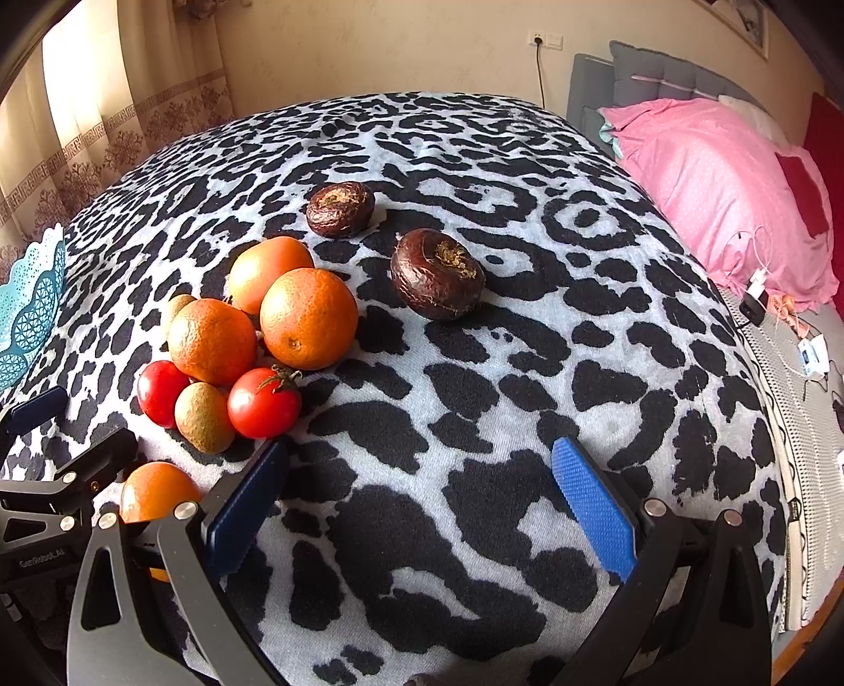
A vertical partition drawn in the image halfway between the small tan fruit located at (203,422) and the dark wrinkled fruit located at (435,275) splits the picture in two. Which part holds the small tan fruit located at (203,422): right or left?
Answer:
left
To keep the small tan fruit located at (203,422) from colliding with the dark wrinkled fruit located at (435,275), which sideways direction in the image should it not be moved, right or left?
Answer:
right
